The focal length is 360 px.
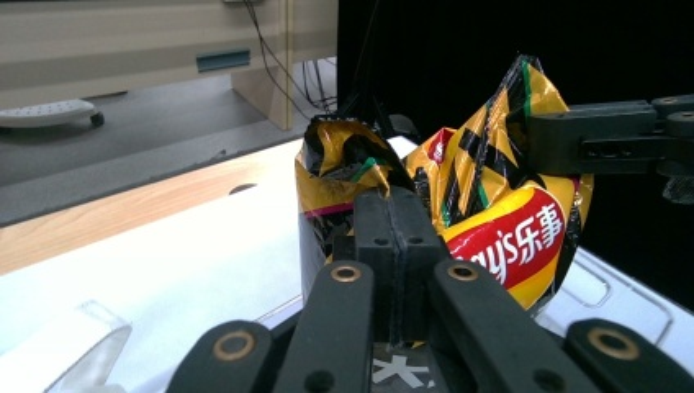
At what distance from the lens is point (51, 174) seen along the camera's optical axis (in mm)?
1320

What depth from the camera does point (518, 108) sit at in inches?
5.72

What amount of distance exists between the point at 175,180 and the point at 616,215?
1.177m

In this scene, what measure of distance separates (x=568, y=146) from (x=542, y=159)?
0.010 m

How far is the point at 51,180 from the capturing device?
1.290 m

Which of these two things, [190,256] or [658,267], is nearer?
[190,256]

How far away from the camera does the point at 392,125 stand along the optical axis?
4.858ft

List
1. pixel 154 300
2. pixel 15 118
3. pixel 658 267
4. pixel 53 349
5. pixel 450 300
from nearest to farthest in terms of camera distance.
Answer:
pixel 450 300 → pixel 53 349 → pixel 154 300 → pixel 658 267 → pixel 15 118

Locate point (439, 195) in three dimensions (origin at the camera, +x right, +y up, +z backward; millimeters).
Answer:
(39, 0, -153)

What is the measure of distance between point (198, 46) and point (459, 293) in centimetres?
145.4

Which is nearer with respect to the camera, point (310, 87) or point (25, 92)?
point (25, 92)

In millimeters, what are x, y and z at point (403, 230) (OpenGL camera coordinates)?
(13, -8, -85)

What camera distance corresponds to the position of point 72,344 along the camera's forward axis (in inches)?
6.03

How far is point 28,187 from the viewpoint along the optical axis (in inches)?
49.36

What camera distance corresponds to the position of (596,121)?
0.421ft

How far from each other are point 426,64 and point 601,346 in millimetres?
1456

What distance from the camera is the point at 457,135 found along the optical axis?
0.541ft
